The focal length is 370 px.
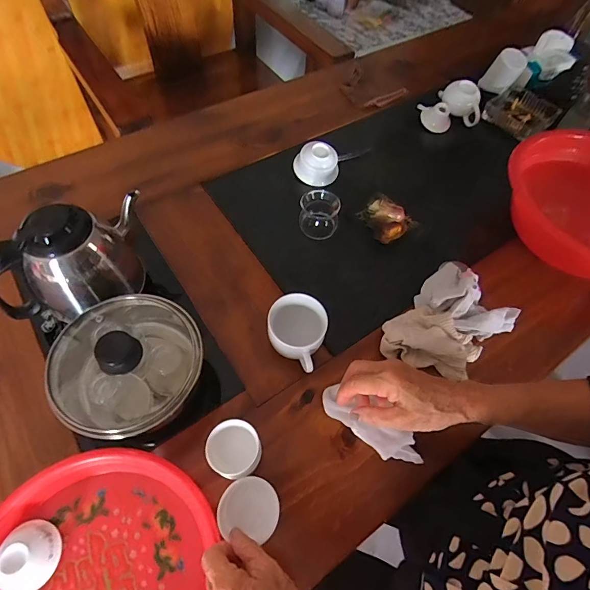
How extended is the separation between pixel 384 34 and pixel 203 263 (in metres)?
1.162

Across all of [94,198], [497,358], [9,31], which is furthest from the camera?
[9,31]

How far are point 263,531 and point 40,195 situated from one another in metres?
0.624

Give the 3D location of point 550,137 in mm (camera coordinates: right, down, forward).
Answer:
(446, -274, 646)

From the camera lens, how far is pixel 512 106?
2.700 feet

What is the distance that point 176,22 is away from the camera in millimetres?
1184

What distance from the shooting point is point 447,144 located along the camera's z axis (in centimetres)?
80.4

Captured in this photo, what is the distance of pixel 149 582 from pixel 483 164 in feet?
2.944

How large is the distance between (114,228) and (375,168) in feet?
1.648

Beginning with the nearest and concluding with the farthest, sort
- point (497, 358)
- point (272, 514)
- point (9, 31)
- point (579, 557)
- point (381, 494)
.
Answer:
point (579, 557), point (272, 514), point (381, 494), point (497, 358), point (9, 31)

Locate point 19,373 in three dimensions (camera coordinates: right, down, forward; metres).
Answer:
(-0.355, 0.102, 0.478)

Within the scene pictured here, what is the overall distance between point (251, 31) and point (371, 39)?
0.431 meters

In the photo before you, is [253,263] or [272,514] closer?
[272,514]

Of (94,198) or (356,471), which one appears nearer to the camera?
(356,471)

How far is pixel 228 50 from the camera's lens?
54.67 inches

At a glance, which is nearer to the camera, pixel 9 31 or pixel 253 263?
pixel 253 263

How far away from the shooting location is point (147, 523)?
1.335ft

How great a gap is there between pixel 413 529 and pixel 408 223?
458 millimetres

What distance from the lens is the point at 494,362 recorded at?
532 millimetres

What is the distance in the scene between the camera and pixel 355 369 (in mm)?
401

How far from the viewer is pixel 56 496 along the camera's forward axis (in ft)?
1.345

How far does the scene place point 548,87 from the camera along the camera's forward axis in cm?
80.6

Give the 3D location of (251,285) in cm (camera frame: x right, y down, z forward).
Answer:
(-6.7, -1.4, 56.8)
